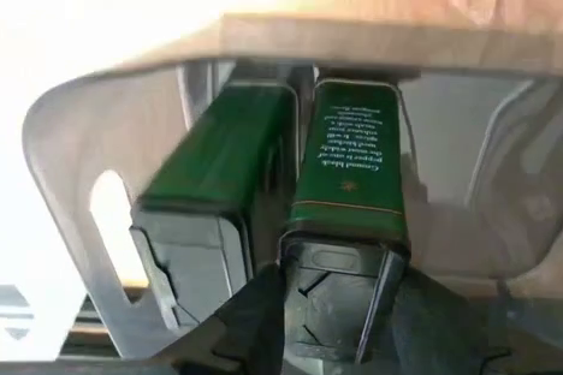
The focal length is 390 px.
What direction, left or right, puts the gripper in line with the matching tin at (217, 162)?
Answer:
left
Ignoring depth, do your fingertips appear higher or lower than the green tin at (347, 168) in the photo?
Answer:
lower
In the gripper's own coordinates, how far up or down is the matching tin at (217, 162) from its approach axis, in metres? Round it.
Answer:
up: 0.03 metres
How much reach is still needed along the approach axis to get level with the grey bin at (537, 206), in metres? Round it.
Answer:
0.07 metres
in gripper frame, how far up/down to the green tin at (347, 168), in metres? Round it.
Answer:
up: 0.03 metres
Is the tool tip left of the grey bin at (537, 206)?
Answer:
yes
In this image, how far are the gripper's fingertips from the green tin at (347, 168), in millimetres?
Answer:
33 millimetres
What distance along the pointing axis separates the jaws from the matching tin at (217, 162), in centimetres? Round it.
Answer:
1 centimetre
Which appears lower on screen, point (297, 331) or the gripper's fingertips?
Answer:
point (297, 331)
